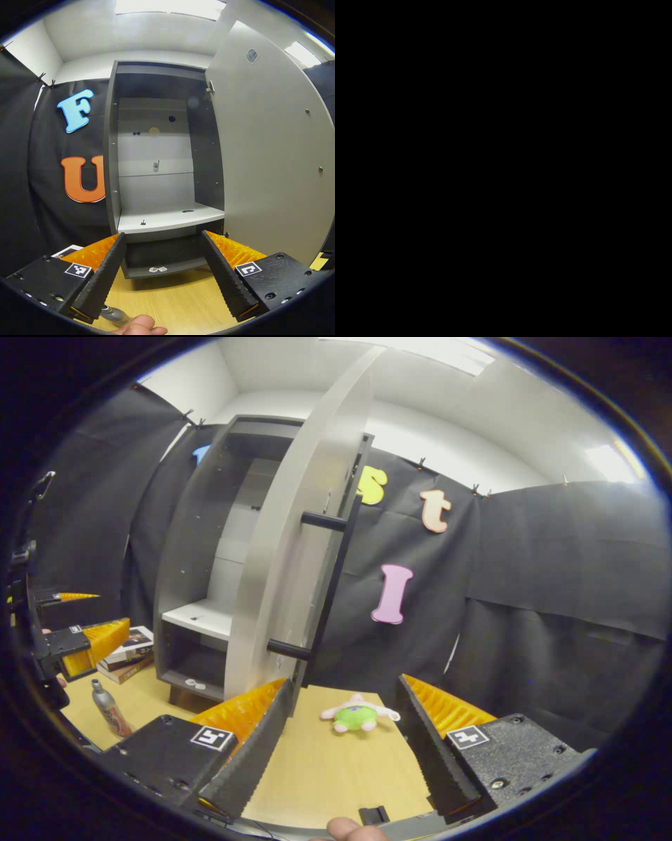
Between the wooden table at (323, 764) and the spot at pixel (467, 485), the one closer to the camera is the wooden table at (323, 764).
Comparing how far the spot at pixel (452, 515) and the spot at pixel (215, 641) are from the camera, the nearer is the spot at pixel (215, 641).
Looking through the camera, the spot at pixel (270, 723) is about 4 in away.
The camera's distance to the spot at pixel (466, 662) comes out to 36 in.
